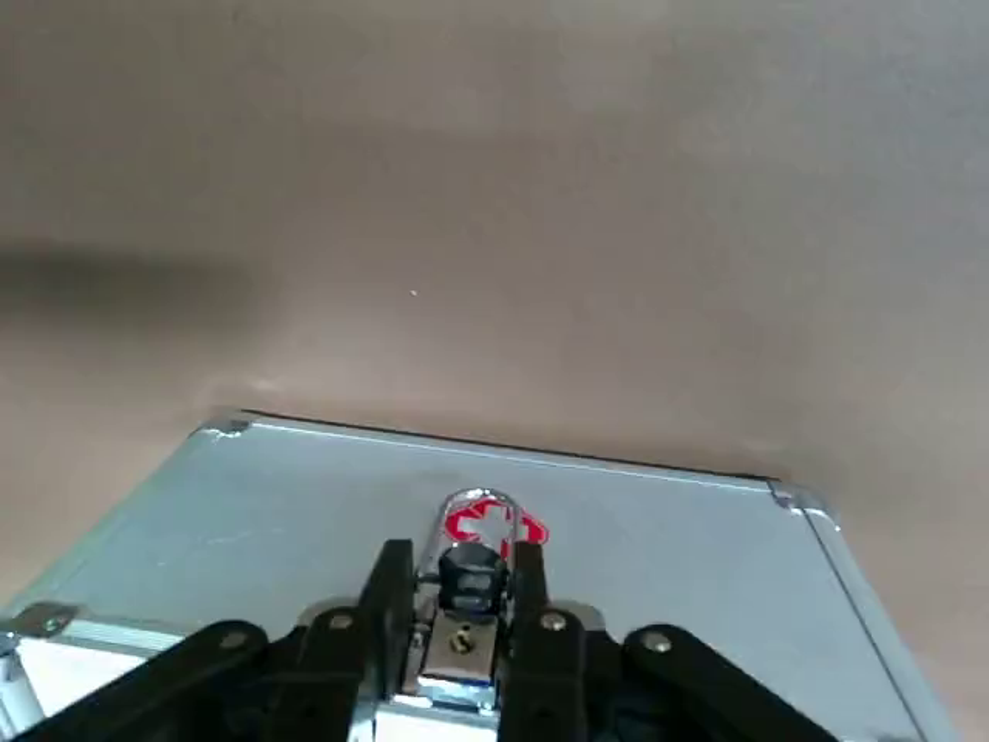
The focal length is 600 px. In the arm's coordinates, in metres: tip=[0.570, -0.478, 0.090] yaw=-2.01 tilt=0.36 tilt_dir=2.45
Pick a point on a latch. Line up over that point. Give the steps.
Latch: at (465, 575)
Spot straight below the gripper: (465, 574)
Error right in the image ≈ 0.002 m
Error up in the image ≈ 0.008 m
Image right, in the arm's axes = (cos(yaw), sin(yaw)) = (cos(-2.01), sin(-2.01)) = (-0.425, -0.905)
Image up, in the arm's axes = (-sin(yaw), cos(yaw)) = (0.905, -0.425)
Move = error right * image right + error up * image up = 0.002 * (-0.425, -0.905) + 0.008 * (0.905, -0.425) = (0.006, -0.005) m
Goal = tip + move = (0.570, -0.478) + (0.006, -0.005) = (0.576, -0.483) m
Length of the move = sqrt(0.006^2 + (-0.005)^2) = 0.008 m
Lined up before the move (within 0.02 m)? 0.008 < 0.02, so yes
